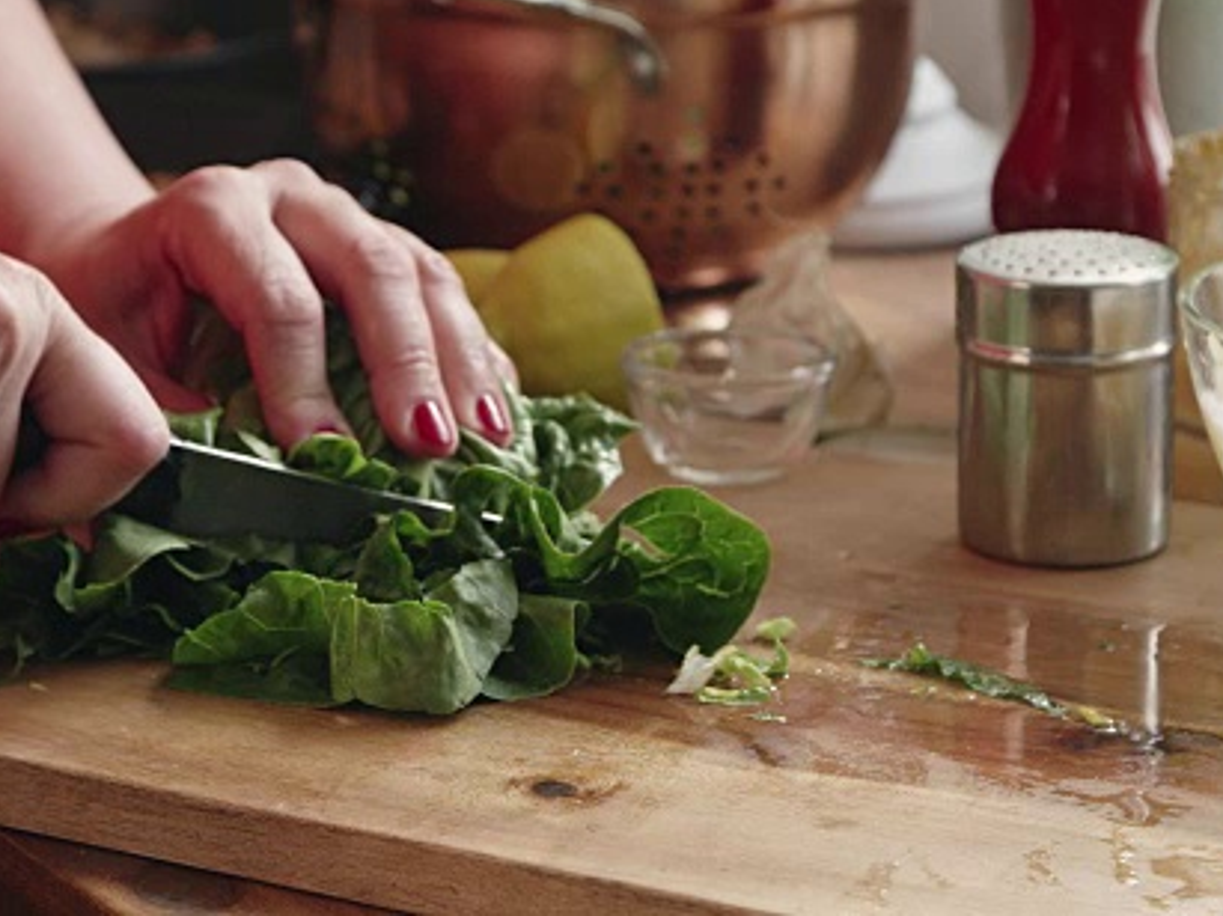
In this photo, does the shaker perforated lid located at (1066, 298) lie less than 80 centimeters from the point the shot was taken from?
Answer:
no
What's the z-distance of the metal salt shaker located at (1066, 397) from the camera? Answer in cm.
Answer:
about 122.6 centimeters
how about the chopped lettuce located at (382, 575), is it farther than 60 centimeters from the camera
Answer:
yes
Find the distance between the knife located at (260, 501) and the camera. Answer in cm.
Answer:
about 116.7 centimeters
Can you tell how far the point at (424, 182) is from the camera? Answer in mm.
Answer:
about 1467 millimeters
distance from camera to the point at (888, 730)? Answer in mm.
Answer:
about 1111 millimeters
